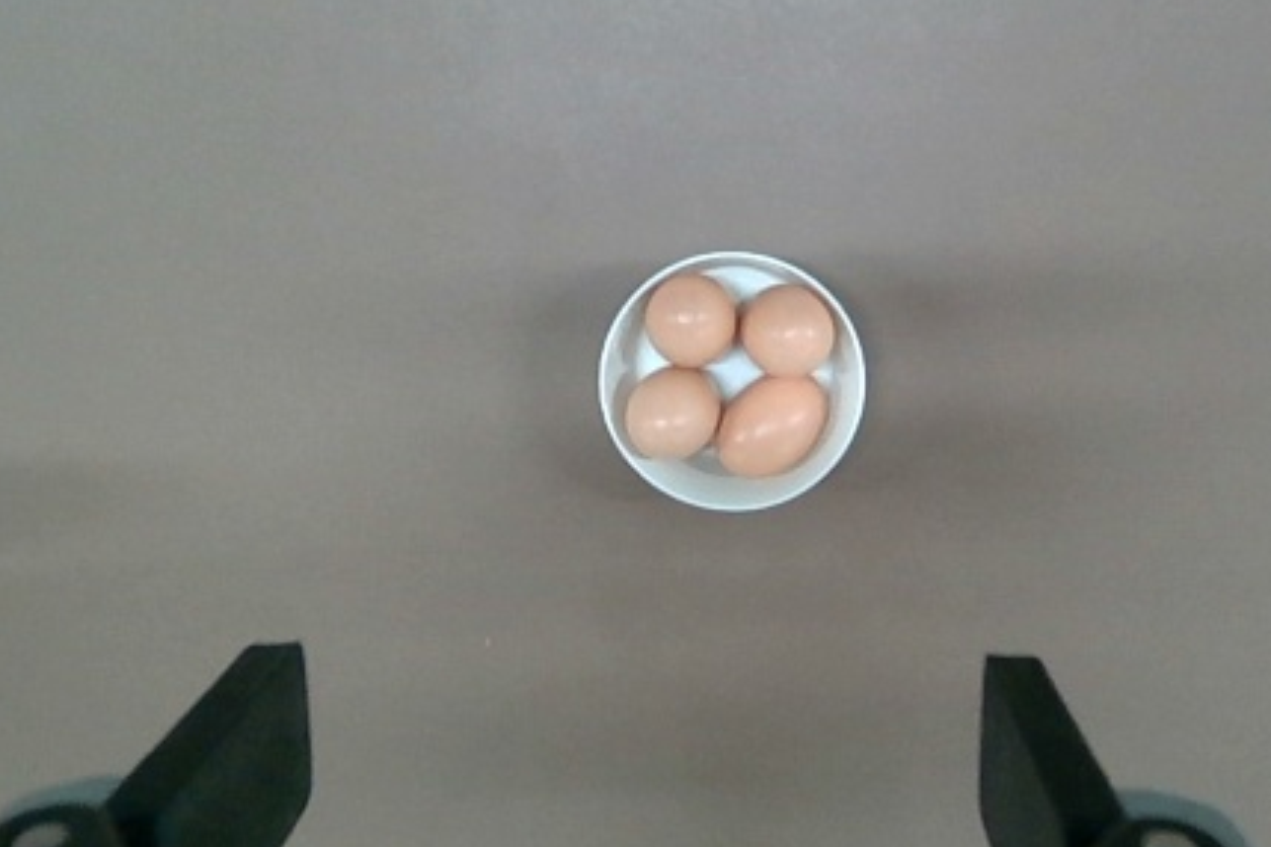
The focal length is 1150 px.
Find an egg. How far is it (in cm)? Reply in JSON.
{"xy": [777, 416], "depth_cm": 51.0}
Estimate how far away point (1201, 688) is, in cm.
57.6
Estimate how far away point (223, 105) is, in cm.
54.6
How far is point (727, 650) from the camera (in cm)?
57.9
